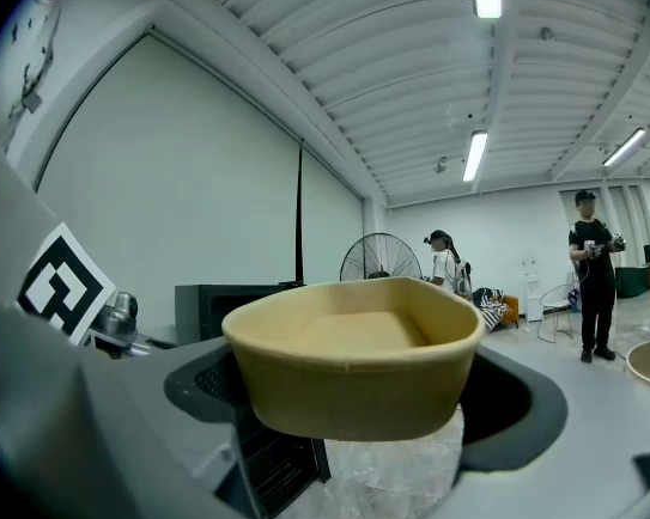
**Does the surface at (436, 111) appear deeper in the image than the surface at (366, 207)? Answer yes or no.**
no

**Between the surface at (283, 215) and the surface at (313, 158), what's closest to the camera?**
the surface at (283, 215)

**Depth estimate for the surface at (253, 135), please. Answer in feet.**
4.3 ft

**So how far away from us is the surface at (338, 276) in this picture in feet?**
7.4 ft

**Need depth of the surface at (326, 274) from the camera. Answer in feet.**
6.7 ft

